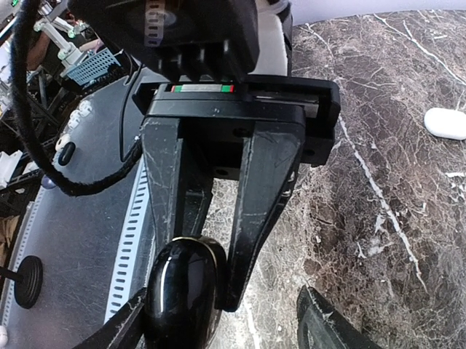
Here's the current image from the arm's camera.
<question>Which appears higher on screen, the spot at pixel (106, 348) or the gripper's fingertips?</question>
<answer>The gripper's fingertips.</answer>
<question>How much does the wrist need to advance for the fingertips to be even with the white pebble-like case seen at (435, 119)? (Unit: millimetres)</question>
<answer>167 millimetres.</answer>
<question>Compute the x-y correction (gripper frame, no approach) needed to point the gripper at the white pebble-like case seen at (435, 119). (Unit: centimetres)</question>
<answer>25.1 centimetres right, 5.2 centimetres up.</answer>
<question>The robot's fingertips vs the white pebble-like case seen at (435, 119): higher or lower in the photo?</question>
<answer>Lower.</answer>
